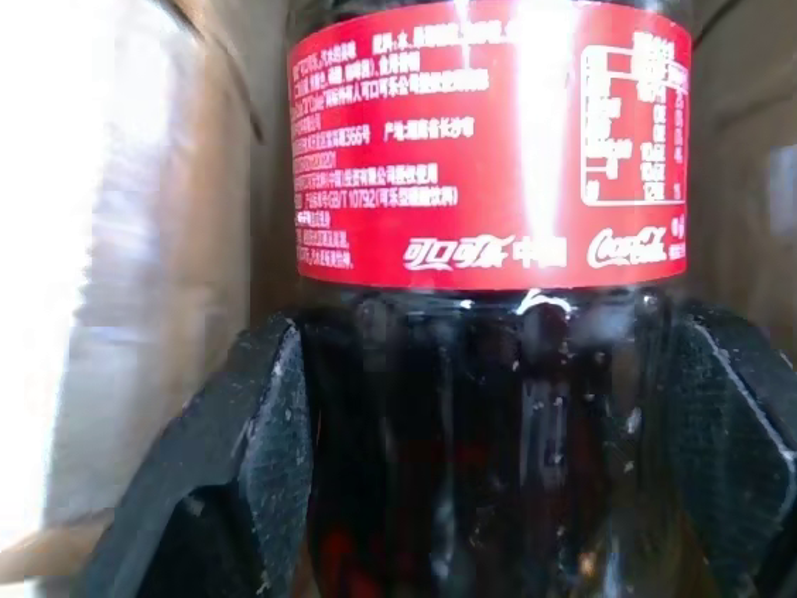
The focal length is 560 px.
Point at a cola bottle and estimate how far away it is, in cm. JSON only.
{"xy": [489, 68], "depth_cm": 6.9}
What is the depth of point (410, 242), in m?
0.071
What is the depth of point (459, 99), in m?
0.069
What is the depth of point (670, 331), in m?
0.080
